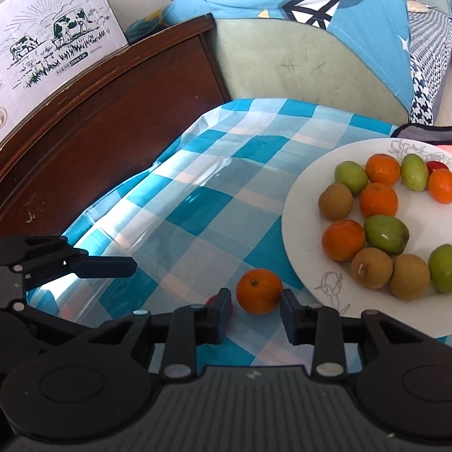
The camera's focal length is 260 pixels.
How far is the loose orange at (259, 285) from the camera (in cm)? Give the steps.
Actual span ≈ 3.2 cm
Endpoints: (252, 314), (264, 268)
Apparent span = √((264 − 252)² + (314 − 268)²) = 48 px
Distance = focal length × actual span ÷ apparent span = 260 × 3.2 ÷ 48 = 17.3 cm
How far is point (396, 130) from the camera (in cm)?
26.5
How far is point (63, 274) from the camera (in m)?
0.156
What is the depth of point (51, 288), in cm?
26.6
